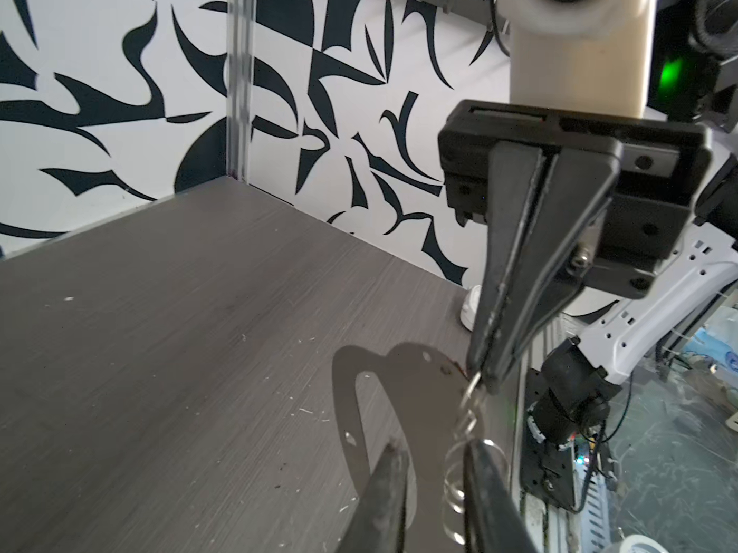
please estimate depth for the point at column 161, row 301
21.7 inches
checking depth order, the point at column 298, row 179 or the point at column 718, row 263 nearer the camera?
the point at column 718, row 263
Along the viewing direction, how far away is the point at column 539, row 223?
4.3 inches
